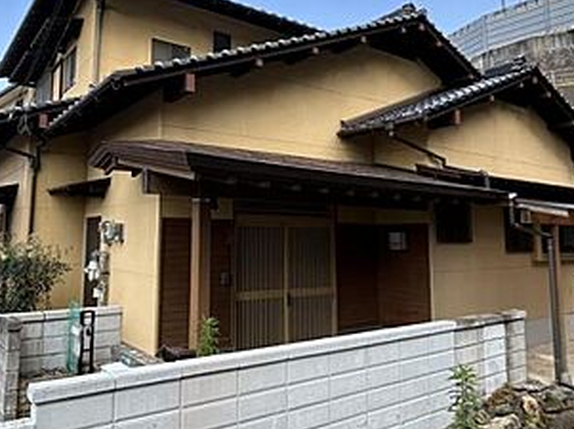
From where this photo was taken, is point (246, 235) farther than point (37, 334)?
Yes

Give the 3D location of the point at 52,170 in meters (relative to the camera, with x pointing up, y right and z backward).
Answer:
(0.77, -4.07, -7.78)

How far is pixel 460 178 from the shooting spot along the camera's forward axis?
7.58 meters

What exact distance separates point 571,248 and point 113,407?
912 centimetres

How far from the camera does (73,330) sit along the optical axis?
5573 millimetres

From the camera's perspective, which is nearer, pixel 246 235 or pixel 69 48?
pixel 246 235

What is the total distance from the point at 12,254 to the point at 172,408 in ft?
17.3

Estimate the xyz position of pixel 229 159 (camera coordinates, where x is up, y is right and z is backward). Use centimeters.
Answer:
(53, -56, -438)

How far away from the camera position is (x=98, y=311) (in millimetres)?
5749

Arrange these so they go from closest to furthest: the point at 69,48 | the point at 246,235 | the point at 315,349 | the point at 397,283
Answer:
the point at 315,349, the point at 246,235, the point at 397,283, the point at 69,48

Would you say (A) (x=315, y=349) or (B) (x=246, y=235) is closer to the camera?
(A) (x=315, y=349)

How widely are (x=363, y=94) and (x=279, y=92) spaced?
6.16 feet

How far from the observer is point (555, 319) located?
6.34 m

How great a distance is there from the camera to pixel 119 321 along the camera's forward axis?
592 cm

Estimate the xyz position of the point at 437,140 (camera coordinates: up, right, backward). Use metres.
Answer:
(1.25, 2.39, -8.08)

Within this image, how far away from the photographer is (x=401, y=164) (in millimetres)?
8081

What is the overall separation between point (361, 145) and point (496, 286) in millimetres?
3109

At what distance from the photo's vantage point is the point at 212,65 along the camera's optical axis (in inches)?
229

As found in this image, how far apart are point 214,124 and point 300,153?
1.53 m

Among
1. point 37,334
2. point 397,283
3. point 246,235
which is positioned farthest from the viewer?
point 397,283

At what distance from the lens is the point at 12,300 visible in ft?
21.9

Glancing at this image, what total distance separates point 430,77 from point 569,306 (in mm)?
4864

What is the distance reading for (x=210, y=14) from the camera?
9089mm
